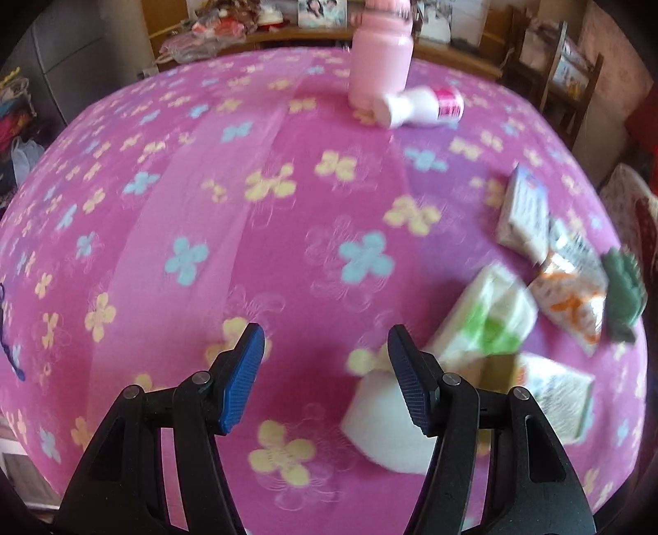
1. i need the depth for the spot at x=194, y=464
Around 4.0 cm
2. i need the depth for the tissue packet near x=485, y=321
Around 12.7 cm
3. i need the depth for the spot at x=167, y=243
Around 17.2 cm
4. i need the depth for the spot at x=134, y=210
Around 18.9 cm
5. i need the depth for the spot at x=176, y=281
Around 15.7 cm
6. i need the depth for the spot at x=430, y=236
Around 17.7 cm
